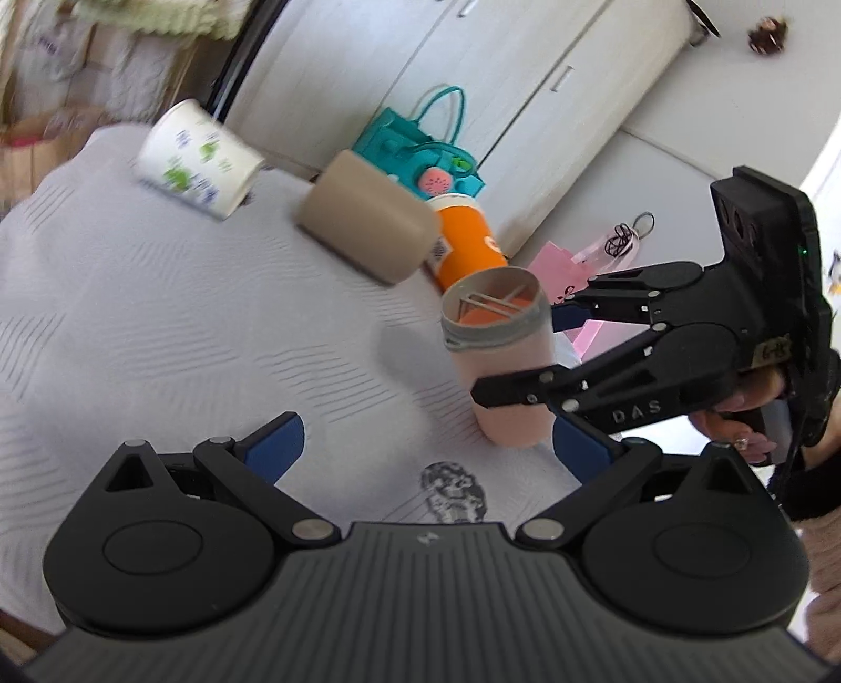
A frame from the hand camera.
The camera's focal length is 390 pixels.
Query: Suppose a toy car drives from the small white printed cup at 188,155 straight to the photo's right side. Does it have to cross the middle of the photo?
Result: yes
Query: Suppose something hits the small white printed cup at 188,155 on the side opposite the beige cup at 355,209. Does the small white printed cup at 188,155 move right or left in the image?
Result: right
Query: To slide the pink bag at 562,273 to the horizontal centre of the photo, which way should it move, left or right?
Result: left
